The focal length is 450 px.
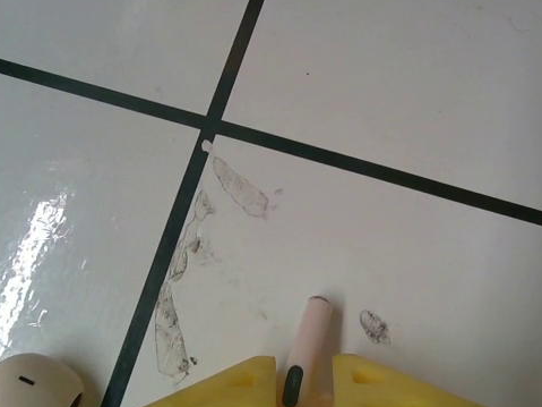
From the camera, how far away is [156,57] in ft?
0.393

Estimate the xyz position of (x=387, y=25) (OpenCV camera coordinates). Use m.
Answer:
(0.032, -0.049, 0.123)

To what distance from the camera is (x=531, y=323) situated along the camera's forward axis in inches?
3.96

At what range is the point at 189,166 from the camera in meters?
0.111

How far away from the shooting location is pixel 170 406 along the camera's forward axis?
0.229 feet

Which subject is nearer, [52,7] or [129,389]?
[129,389]

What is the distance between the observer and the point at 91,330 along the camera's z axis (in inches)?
3.92

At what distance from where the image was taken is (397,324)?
10.0cm

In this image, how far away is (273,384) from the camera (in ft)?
0.249

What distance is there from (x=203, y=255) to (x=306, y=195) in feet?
0.093

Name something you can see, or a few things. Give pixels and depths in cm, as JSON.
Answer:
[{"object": "cream earbud", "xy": [28, 398], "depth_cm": 8.7}, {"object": "pinkish earbud", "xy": [311, 336], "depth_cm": 9.5}]

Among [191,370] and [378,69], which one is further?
[378,69]

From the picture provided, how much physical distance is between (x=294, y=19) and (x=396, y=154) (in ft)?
0.154

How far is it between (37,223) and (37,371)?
0.113 feet

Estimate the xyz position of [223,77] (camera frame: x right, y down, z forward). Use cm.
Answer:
(-1.2, -3.3, 11.8)

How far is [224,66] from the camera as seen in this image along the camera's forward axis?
119 mm

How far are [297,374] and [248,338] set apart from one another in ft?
0.045
